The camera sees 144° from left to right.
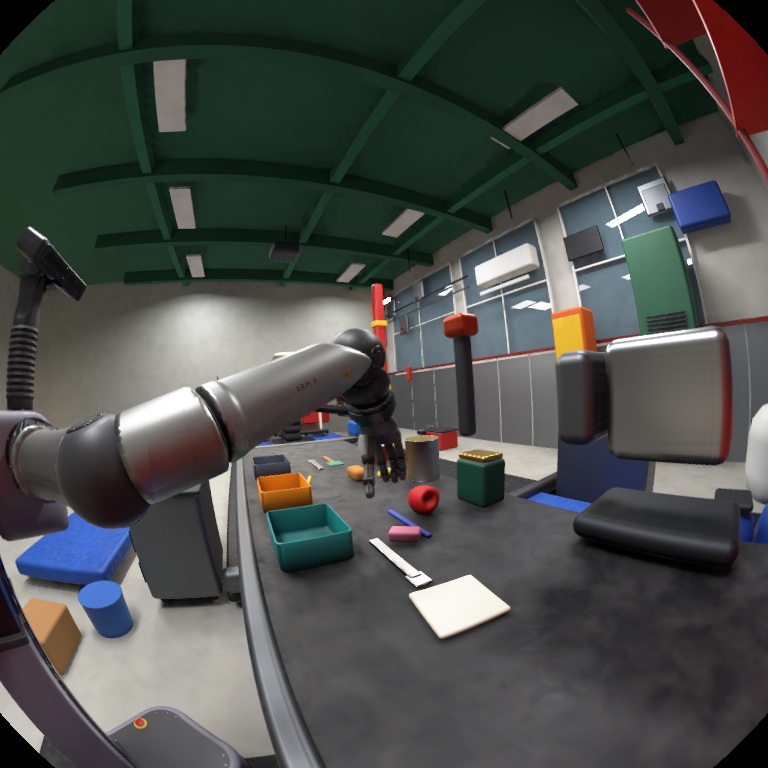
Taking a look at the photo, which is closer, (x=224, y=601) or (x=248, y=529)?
(x=248, y=529)

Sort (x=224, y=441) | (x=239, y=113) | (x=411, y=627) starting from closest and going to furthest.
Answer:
1. (x=224, y=441)
2. (x=411, y=627)
3. (x=239, y=113)

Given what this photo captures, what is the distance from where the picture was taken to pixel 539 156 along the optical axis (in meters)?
3.173

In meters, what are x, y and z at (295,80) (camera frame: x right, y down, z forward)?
(-1.017, -3.488, 2.147)

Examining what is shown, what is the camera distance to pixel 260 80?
6.645 ft

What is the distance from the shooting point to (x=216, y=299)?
7679mm

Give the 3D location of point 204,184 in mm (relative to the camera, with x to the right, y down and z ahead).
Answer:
(-3002, -3337, 3708)

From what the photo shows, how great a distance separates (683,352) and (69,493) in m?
0.569

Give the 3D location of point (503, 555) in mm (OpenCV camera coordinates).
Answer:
(168, 241, 358)

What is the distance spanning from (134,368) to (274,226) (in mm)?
5545

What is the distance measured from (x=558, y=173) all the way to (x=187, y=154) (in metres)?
5.686

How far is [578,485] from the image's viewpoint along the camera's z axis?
86.14 inches

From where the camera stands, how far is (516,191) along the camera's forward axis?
4.589 m

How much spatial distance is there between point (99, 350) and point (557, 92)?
36.536ft

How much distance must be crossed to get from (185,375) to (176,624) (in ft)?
25.540

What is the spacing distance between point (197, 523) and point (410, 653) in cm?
150.2

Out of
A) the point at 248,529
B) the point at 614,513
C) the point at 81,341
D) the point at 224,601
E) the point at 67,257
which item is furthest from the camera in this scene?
the point at 81,341

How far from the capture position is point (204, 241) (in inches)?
198.81

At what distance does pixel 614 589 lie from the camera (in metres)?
0.218

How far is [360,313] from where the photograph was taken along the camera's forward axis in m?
9.756

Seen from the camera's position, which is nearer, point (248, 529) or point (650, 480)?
point (248, 529)

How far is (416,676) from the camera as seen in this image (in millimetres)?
170

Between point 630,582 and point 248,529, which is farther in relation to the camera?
point 248,529
